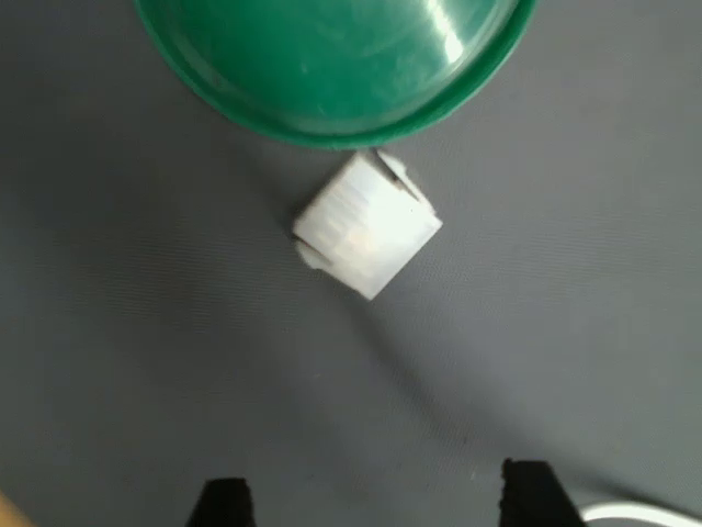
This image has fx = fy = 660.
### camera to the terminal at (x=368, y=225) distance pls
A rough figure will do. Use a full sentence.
The image puts the terminal at (x=368, y=225) at a depth of 6 inches.

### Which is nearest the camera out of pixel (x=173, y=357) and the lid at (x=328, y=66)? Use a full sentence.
Out of pixel (x=173, y=357) and the lid at (x=328, y=66), closest to the camera is the lid at (x=328, y=66).

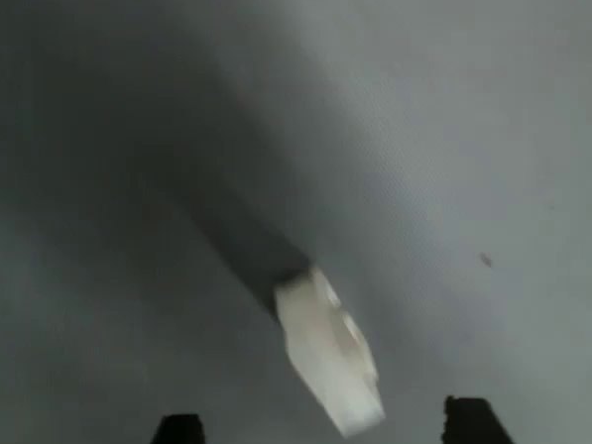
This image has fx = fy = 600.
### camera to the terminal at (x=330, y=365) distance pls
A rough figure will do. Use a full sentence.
The image puts the terminal at (x=330, y=365) at a depth of 5 inches.

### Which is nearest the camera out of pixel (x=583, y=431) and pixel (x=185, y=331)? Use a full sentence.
Out of pixel (x=583, y=431) and pixel (x=185, y=331), closest to the camera is pixel (x=185, y=331).

